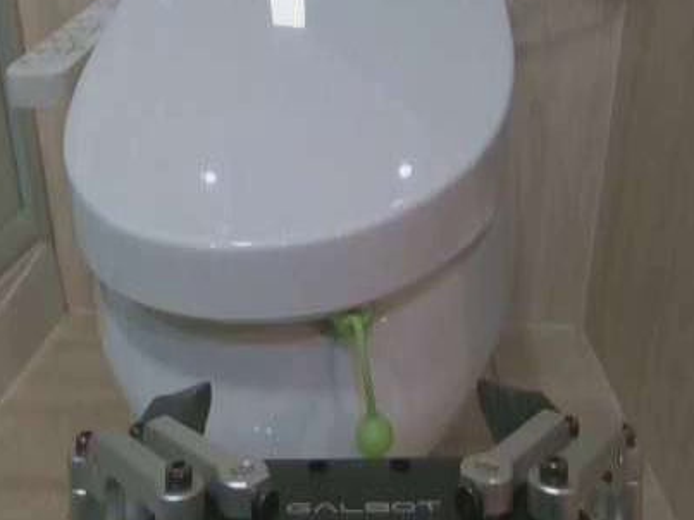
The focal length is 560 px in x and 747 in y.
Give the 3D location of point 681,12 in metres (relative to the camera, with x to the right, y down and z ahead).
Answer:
(0.451, -0.250, 0.753)

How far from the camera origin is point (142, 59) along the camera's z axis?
44.8cm

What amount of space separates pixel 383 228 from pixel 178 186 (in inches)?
4.82

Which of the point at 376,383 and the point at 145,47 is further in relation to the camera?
the point at 145,47

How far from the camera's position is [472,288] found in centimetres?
35.0

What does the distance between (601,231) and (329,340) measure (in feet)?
2.726

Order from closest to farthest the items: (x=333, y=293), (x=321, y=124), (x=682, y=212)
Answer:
(x=333, y=293)
(x=321, y=124)
(x=682, y=212)

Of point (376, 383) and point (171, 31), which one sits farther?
point (171, 31)

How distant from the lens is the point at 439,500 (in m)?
0.128

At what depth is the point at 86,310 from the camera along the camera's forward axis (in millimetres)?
1029

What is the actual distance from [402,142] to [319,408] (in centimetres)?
12.9

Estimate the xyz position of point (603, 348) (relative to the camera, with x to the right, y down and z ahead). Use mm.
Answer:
(439, 115, 968)

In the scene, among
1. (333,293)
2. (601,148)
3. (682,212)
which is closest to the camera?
(333,293)

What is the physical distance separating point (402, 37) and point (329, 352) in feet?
0.765

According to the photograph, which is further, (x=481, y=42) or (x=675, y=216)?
(x=675, y=216)

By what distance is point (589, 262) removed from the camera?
3.209 ft

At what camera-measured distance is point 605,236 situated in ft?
3.197

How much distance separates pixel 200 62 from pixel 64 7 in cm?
65.3

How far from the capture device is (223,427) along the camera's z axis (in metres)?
0.313

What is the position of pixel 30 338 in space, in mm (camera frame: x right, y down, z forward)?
(-544, 102, 932)

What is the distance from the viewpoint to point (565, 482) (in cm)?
12.7

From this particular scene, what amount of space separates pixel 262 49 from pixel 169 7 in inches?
5.35

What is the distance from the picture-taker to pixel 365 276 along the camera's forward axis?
11.34 inches
